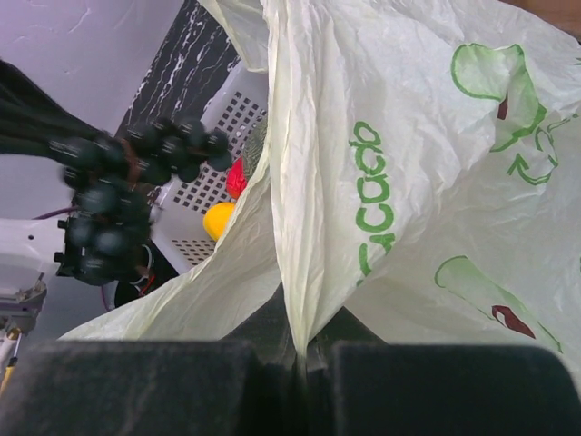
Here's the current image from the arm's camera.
**what is distance of the spot at pixel x=32, y=263 to the camera
[inches] Round it.**
About 20 inches from the camera.

**Distance to the spot at pixel x=111, y=217 exceeds distance to the spot at pixel x=248, y=392 by how much? [inches] Round it.**
Close to 8 inches.

**From the camera's point of view, is the spot at pixel x=76, y=227 more than 5 inches away? Answer yes or no.**
Yes

**What's farther from the viewpoint: the spot at pixel x=76, y=163 or the spot at pixel x=361, y=102?**
That's the spot at pixel x=76, y=163.

**Is the spot at pixel x=170, y=376 nearer than 2 inches to the camera or not? Answer yes or no.**
Yes

